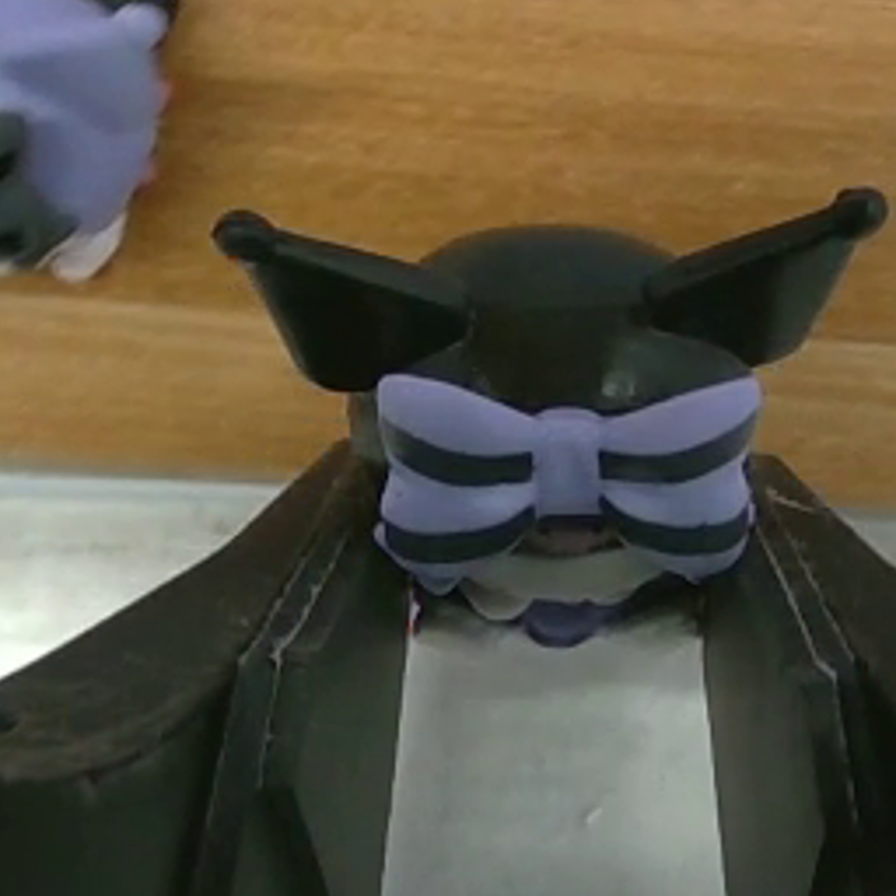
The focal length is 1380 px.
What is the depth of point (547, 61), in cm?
18.1
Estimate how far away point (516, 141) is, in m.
0.18
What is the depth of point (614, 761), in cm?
16.0
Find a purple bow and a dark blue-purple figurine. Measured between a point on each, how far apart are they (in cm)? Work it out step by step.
Purple bow: pixel (484, 467), depth ≈ 10.2 cm
Dark blue-purple figurine: pixel (547, 379), depth ≈ 10.6 cm
Difference across the image ≈ 0.8 cm
Depth difference = 10.6 - 10.2 = 0.4 cm
Straight-line distance = √(difference across the image² + depth difference²) = √(0.8² + 0.4²) = 0.9 cm
